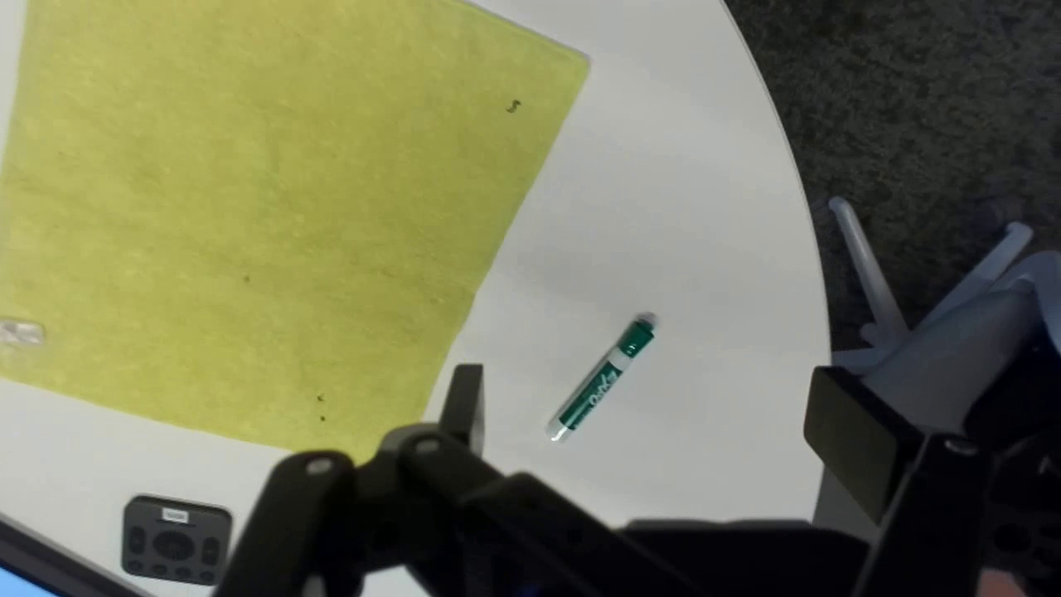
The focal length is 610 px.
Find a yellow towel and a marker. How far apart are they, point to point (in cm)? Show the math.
Yellow towel: at (274, 158), depth: about 40.1 cm
Marker: at (602, 378), depth: about 47.5 cm
Gap across the image: about 27.2 cm
Depth gap = 47.5 - 40.1 = 7.4 cm
Distance = sqrt(gap across the image^2 + depth gap^2) = sqrt(27.2^2 + 7.4^2) = 28.2 cm
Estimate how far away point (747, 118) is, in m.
0.401
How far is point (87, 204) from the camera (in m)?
0.407
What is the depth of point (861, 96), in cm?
118.9
